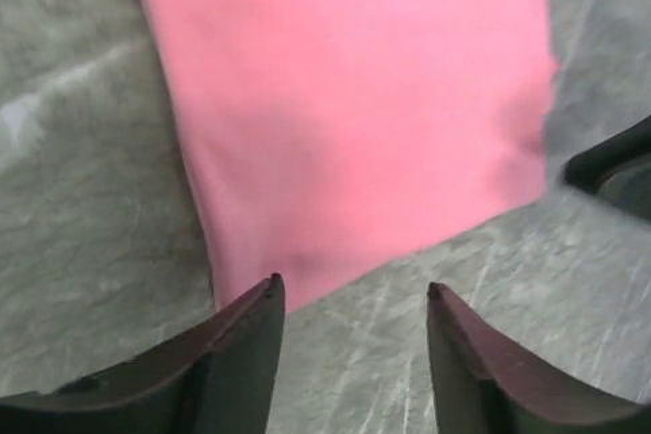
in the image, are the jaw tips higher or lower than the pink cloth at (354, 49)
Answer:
lower
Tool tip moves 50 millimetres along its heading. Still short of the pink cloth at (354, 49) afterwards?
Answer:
yes
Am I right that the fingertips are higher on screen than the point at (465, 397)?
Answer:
yes
